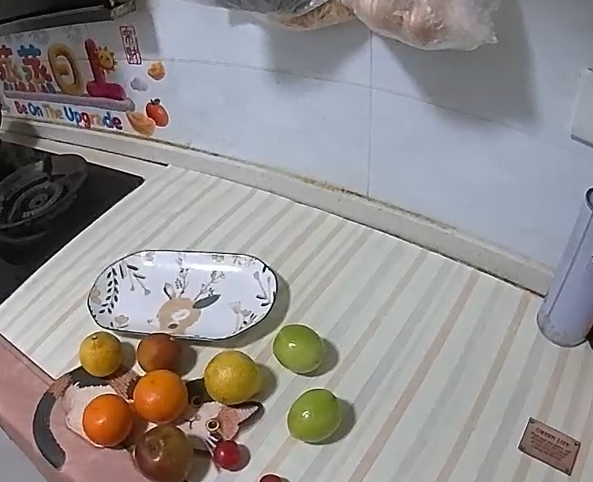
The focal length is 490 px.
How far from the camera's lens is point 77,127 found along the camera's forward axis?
1107 millimetres

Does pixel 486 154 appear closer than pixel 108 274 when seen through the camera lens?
Yes

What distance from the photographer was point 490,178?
619 mm

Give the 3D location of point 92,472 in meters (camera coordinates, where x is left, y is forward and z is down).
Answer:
(0.243, 0.487, 0.259)

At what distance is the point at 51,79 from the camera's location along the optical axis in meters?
1.041

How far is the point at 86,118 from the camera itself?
1067 millimetres

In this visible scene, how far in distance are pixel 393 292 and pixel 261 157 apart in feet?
1.117

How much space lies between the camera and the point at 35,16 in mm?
772

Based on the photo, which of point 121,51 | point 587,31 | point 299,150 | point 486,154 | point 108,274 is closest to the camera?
point 587,31

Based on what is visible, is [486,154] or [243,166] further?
[243,166]

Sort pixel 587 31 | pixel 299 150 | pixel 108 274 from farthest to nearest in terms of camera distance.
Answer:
pixel 299 150 > pixel 108 274 > pixel 587 31

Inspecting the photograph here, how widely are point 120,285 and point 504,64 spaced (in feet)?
1.996

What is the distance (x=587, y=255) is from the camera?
0.498 meters

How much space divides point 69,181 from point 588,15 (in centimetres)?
89.7

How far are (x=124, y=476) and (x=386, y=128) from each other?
1.849 ft

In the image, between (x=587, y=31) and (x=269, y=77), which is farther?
(x=269, y=77)

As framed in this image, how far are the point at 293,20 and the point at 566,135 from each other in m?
0.360

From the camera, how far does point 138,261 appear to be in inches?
28.66

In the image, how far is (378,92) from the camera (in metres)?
0.643

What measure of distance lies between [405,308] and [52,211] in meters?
0.667

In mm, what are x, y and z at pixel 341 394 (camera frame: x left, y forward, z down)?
(-53, 553, 179)

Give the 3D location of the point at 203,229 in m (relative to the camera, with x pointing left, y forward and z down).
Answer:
(0.153, 0.807, -0.022)

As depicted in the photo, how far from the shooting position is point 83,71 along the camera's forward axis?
3.150 feet
